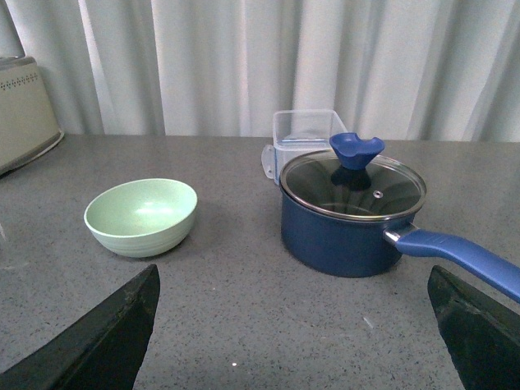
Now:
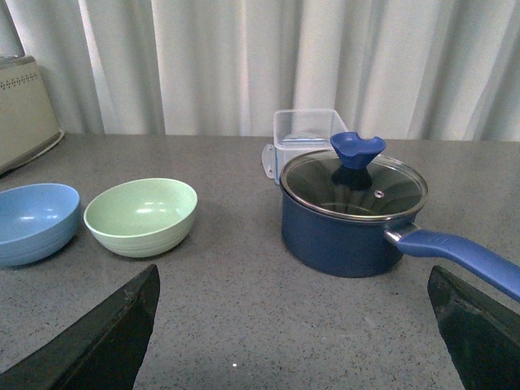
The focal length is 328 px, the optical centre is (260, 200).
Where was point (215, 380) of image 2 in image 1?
[215, 379]
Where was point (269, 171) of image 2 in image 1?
[268, 171]
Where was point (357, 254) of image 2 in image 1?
[356, 254]
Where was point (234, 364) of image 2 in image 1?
[234, 364]
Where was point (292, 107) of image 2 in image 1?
[291, 107]
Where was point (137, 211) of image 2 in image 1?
[137, 211]
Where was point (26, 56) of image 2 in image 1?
[26, 56]
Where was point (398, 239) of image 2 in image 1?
[396, 239]
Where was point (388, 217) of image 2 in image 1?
[387, 218]
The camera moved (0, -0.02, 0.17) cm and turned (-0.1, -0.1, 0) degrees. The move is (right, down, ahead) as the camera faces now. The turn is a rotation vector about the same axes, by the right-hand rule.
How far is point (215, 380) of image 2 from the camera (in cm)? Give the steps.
In image 1: (215, 379)
Lens distortion: small
Corrected for the turn = (215, 379) rotated by (0.1, 0.1, 0) degrees = (216, 378)
Parallax in y = 378 - 380 = -2 px, too small to triangulate
Estimated depth ≈ 26.3 cm
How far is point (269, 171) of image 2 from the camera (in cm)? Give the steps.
In image 1: (268, 171)
Lens distortion: small
Corrected for the turn = (268, 171) rotated by (0.1, 0.1, 0) degrees = (269, 170)
Parallax in y = 170 - 171 = -1 px, too small to triangulate
Estimated depth ≈ 58.8 cm
